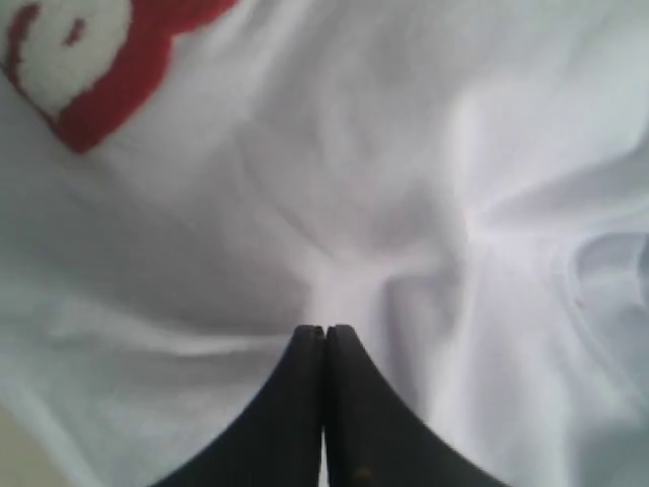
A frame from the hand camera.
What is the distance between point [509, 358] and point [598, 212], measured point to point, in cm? approx. 5.9 centimetres
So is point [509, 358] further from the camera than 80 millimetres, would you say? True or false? true
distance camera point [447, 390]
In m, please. approx. 0.176 metres
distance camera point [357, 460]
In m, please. approx. 0.066 metres
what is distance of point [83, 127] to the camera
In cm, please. approx. 18.6 centimetres
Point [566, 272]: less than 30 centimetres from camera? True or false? true
